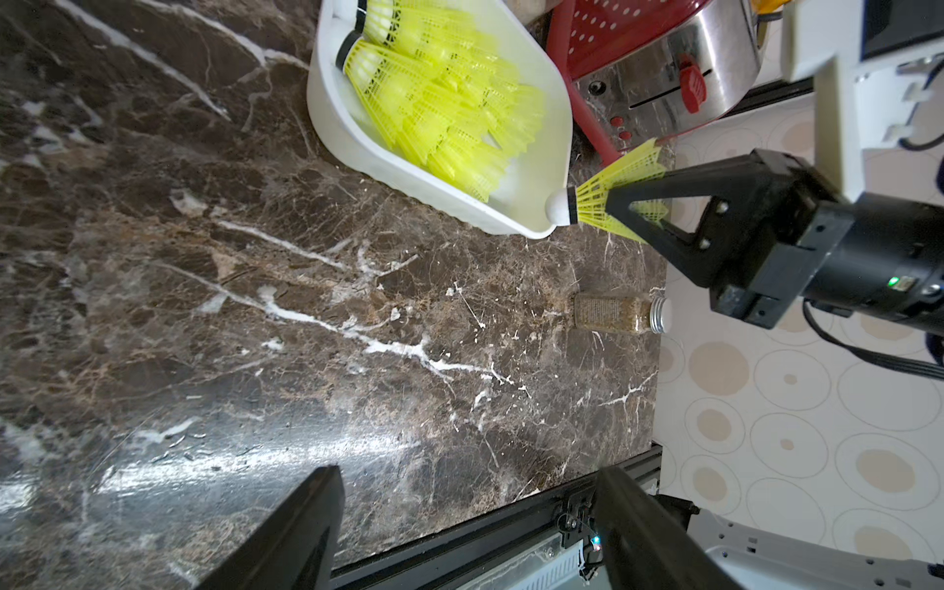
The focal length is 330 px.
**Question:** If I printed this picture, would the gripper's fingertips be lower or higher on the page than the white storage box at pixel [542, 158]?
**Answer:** Lower.

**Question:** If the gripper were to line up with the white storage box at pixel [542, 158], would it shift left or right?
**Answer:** Right.

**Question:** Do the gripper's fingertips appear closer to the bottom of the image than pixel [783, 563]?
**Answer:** No.

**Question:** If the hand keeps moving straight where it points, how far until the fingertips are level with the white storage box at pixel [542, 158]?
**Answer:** 0.323 metres.

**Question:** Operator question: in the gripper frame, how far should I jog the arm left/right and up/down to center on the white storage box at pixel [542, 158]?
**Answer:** 0.083 metres right / 0.049 metres up.

